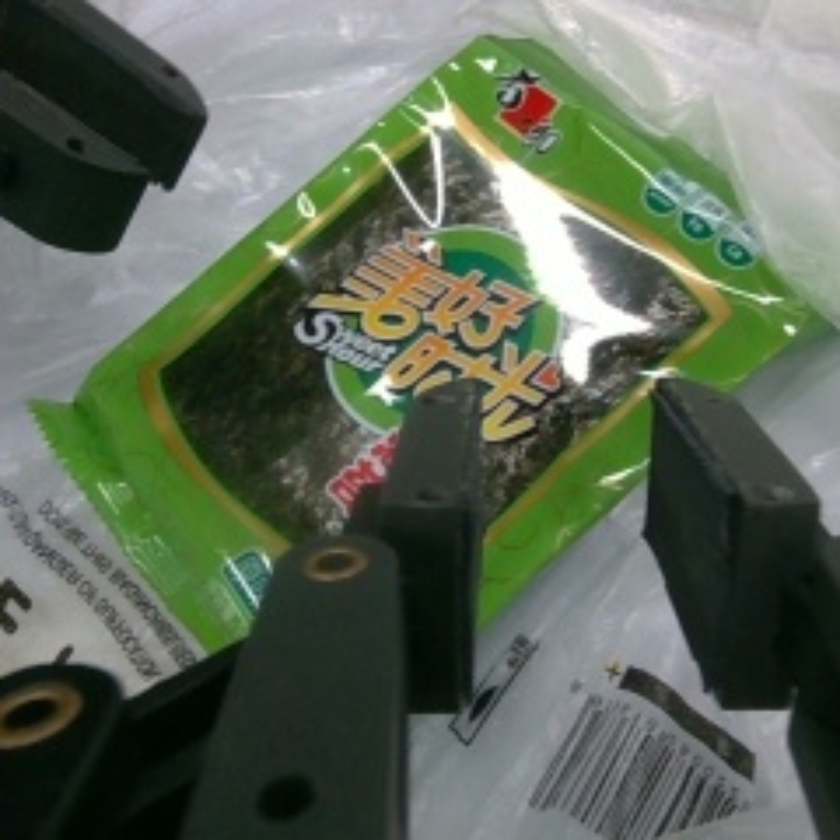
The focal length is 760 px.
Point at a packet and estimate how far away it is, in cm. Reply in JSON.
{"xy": [516, 250], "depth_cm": 15.9}
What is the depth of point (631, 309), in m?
0.147
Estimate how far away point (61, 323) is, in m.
0.191
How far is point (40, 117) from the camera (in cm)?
12.6
